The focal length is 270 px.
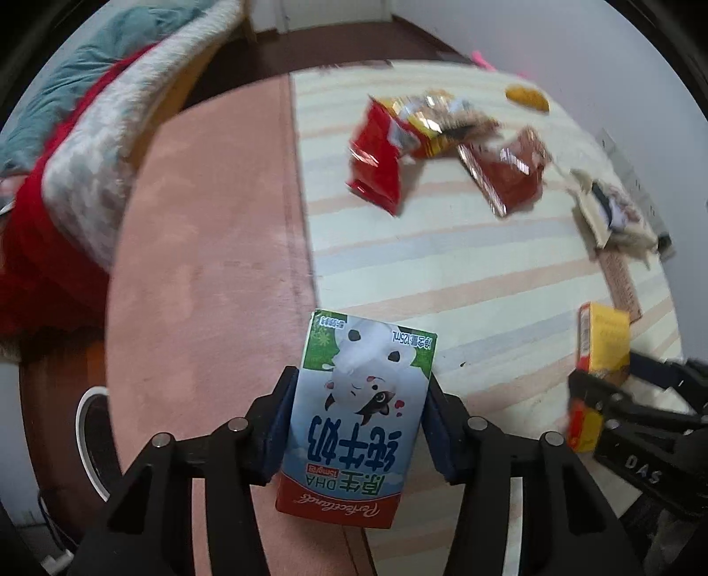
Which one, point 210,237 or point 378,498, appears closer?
point 378,498

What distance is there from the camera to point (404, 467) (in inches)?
3.46

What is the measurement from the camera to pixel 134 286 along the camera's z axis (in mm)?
168

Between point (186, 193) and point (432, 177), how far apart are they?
20.5cm

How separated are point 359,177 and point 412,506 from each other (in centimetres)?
21.1

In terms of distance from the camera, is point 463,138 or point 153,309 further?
point 463,138

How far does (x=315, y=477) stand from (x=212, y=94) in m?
1.550

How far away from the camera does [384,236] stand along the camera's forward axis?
0.169 metres

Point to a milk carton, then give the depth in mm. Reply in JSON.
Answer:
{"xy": [359, 412], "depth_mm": 92}

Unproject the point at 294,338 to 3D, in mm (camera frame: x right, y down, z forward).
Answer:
(-36, 22, 154)

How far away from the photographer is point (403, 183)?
0.181 metres

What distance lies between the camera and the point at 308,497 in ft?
0.276

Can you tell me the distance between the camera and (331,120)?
207 mm

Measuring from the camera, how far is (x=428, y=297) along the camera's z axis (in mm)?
157

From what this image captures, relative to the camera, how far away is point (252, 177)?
7.48 inches

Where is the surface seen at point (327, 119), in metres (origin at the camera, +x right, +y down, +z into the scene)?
(-0.027, -0.165, 0.208)

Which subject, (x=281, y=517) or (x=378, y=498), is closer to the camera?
(x=378, y=498)

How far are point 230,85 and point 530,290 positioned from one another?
154.4 cm
